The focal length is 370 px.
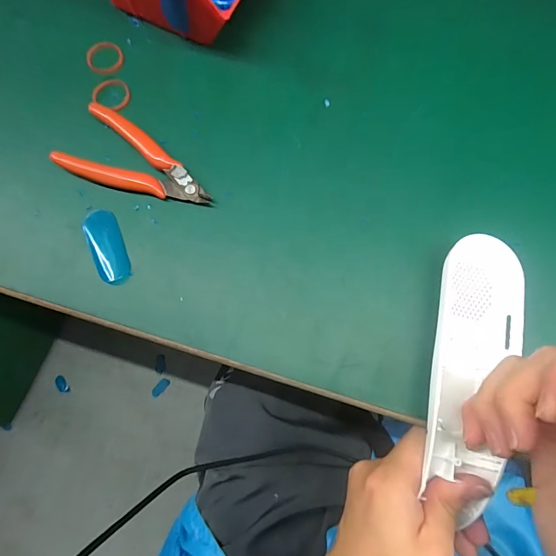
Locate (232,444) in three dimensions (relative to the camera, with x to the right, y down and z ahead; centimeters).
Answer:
(-5.2, 19.2, 42.5)

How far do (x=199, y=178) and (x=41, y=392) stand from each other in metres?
1.025

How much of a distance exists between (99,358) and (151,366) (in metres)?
0.140

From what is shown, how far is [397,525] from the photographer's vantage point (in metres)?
0.206

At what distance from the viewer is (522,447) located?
169mm

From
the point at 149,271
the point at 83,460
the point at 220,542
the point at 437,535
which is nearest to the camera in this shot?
the point at 437,535

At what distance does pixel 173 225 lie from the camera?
0.272 m

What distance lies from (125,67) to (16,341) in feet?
3.081

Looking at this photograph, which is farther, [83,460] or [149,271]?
[83,460]

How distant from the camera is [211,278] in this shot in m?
0.262

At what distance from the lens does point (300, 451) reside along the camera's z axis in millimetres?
387

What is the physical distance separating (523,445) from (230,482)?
12.31 inches

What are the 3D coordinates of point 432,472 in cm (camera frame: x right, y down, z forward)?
(9.7, 12.2, 23.2)

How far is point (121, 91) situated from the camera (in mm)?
299

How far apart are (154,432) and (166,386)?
12.0 centimetres

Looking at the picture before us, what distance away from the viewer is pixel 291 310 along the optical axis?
10.06 inches

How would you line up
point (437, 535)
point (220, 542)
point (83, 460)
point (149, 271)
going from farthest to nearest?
point (83, 460) > point (220, 542) > point (149, 271) > point (437, 535)

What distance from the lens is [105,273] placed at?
0.876 feet

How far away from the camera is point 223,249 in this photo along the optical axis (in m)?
0.267

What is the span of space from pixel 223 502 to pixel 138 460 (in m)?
0.703

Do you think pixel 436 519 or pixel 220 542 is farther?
pixel 220 542

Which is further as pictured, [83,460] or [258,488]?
[83,460]

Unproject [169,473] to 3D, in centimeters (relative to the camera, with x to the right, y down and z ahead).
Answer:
(-28.1, 50.3, 95.2)
